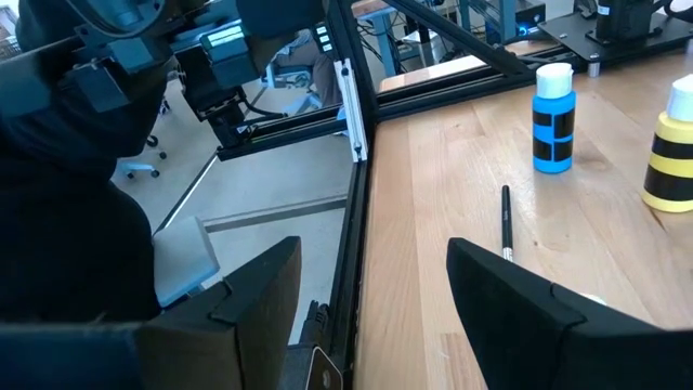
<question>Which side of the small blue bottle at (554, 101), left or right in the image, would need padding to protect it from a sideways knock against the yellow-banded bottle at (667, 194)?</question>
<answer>right</answer>
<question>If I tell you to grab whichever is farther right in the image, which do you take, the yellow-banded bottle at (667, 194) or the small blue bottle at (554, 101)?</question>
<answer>the yellow-banded bottle</answer>
